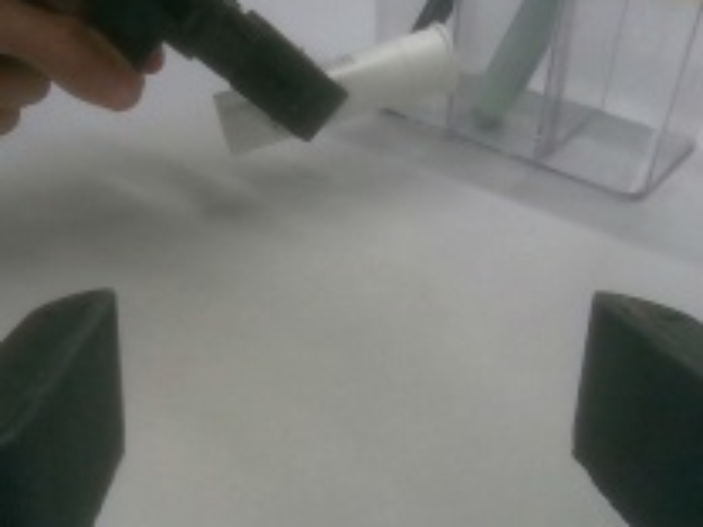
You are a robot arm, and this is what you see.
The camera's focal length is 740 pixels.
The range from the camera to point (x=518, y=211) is 11.1 in.
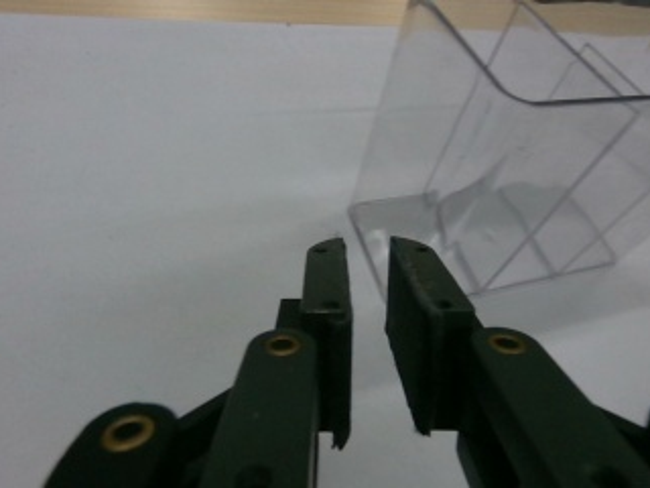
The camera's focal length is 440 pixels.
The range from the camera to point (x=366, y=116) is 9.8 in.
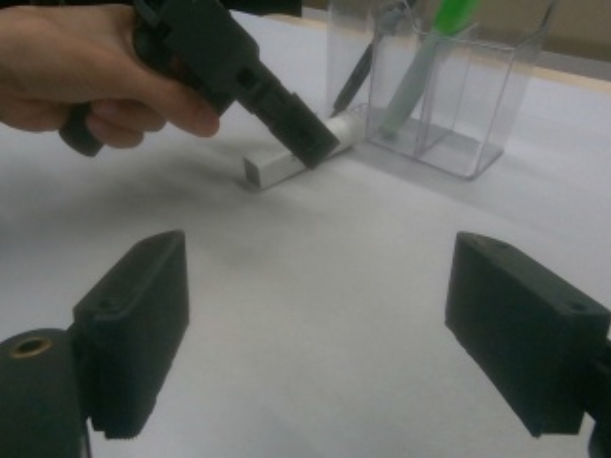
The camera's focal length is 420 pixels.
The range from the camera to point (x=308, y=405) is 6.5 in.
